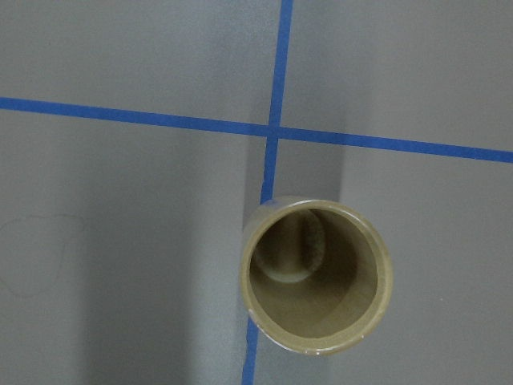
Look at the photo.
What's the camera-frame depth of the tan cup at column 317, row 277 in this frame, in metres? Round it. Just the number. 0.30
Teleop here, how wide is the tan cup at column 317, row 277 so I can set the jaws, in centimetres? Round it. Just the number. 8
